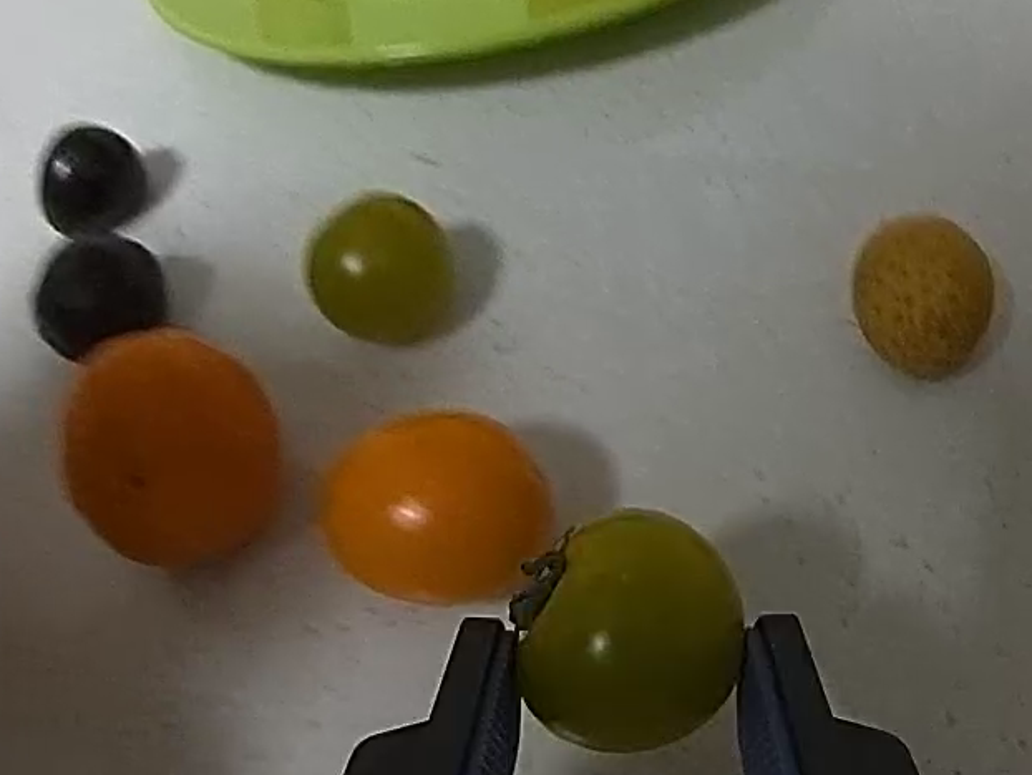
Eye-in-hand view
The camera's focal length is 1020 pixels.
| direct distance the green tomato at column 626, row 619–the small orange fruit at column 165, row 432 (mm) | 87 |
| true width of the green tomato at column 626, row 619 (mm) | 24 |
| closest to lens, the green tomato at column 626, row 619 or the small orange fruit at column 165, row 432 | green tomato |
